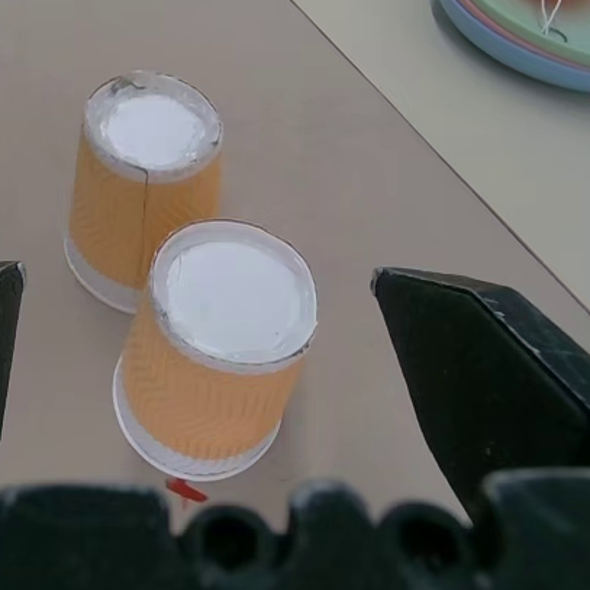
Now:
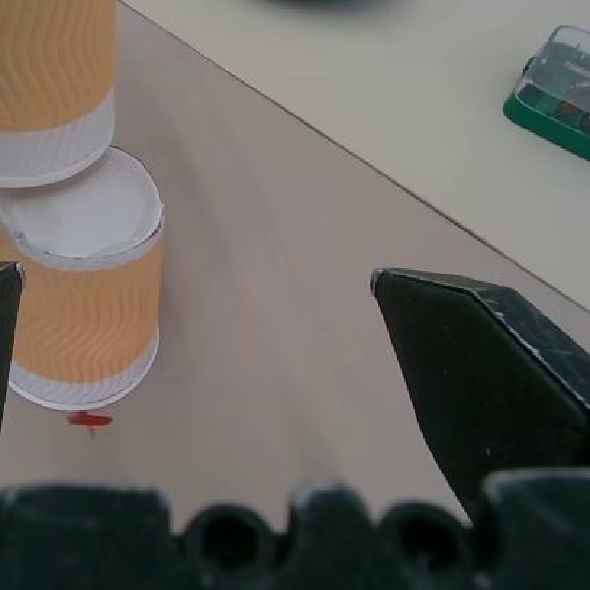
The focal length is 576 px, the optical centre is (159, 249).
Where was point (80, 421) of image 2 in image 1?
[176, 488]
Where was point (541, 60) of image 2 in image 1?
out of view
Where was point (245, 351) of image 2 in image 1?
[366, 475]
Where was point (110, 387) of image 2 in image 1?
[214, 466]
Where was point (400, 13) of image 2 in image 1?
out of view
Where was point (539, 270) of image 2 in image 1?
out of view
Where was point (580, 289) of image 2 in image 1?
out of view
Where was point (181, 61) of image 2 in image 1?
[389, 132]
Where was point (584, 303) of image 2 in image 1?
out of view
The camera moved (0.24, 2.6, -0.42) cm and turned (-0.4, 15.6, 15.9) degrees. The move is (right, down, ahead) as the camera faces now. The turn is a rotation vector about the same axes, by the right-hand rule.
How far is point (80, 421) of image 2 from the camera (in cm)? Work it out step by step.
Match in image 1: (176, 488)
Lens distortion: small
Without the rotation = (176, 488) rotated by (0.4, -15.6, -15.9) degrees = (85, 494)
Shift in y = 494 − 421 = 73 px
Pixels from centre = 494 − 249 = 245 px
Depth = (focal length × move down − pixels from centre × move ahead) ÷ shift = (576 × 2.6 − 245 × (-0.42)) ÷ 73 = (1497.6 − (-102.9)) ÷ 73 = 1600.5 ÷ 73 = 21.9 cm
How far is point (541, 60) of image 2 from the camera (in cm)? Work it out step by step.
Match in image 1: out of view, so can't triangulate
Depth ≈ 37.9 cm
